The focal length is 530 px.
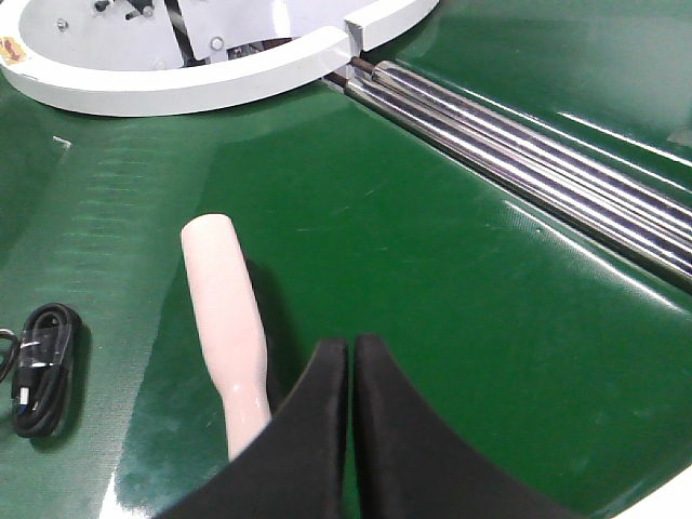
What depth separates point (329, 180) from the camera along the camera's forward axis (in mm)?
494

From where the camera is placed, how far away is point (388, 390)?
92 millimetres

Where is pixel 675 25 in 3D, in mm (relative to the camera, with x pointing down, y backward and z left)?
(-260, -639, -394)

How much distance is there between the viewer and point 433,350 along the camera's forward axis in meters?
0.36

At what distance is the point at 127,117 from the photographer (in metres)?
0.58

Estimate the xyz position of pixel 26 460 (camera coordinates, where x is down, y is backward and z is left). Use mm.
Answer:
(136, -333, 198)

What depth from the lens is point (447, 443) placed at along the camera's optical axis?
7.7cm

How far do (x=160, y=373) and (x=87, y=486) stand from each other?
0.256ft

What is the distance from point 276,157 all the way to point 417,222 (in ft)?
0.54

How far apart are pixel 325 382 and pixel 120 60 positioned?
0.96m

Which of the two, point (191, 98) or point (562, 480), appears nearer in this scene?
point (562, 480)

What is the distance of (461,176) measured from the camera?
48.1 centimetres

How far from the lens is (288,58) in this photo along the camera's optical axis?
0.58 m

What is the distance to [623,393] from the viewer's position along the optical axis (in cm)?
33.1

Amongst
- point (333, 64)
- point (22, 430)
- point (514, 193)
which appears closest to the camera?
point (22, 430)

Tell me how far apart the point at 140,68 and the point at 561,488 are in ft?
3.07

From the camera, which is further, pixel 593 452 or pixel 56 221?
pixel 56 221

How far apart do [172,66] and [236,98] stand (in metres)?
0.53

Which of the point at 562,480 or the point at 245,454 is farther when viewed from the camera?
the point at 562,480

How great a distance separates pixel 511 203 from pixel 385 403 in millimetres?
392

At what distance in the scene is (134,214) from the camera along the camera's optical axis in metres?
0.48

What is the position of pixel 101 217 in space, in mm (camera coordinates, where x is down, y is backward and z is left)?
(-22, -481, 219)

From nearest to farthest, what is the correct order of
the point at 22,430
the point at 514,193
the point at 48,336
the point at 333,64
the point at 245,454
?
the point at 245,454 → the point at 22,430 → the point at 48,336 → the point at 514,193 → the point at 333,64
